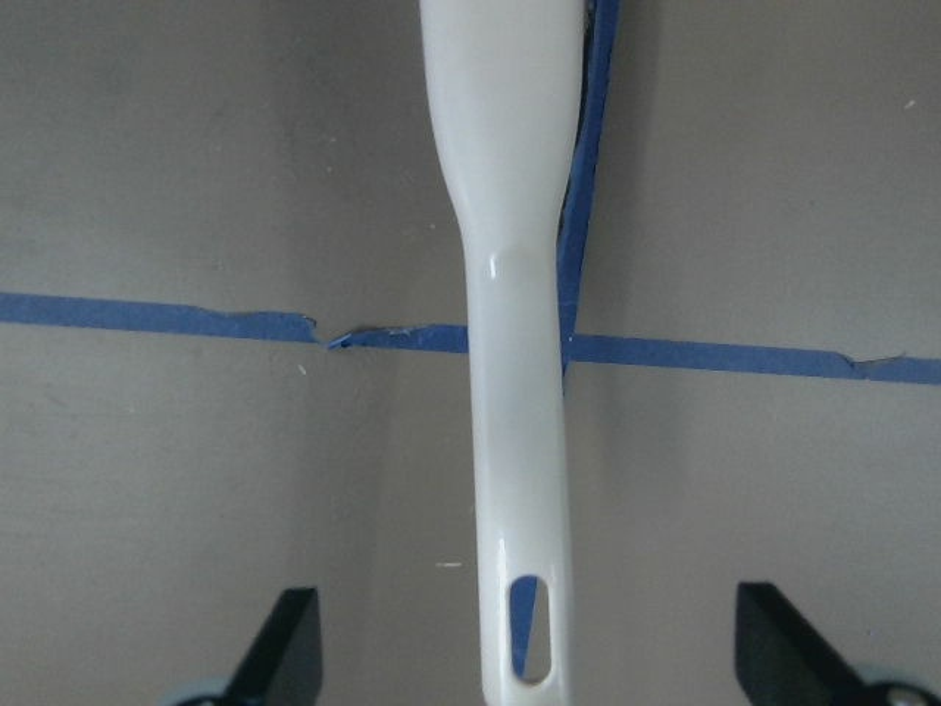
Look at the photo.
In gripper-forward terms, how far away is the white brush handle from the tips?
Answer: about 0.8 centimetres
Compute the x-y correction (gripper frame, no approach) needed to point the gripper at the white brush handle.
Answer: left by 0.6 centimetres and up by 12.7 centimetres
